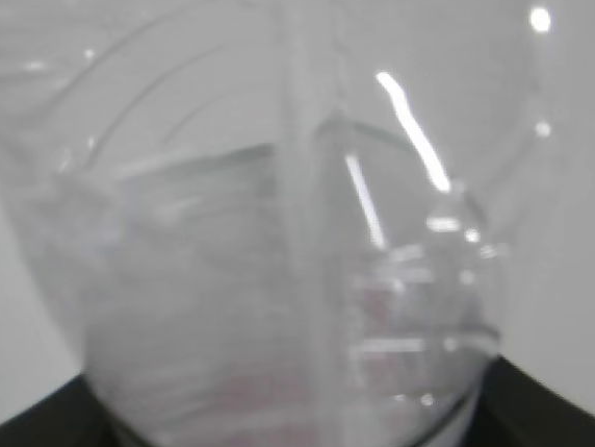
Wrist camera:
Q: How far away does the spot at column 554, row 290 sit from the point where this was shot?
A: 28.0 centimetres
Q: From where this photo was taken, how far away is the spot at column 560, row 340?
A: 26.8 centimetres
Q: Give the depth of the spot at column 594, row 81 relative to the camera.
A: 31.4 centimetres
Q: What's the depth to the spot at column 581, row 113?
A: 31.1 centimetres
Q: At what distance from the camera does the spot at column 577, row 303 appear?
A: 27.6 centimetres
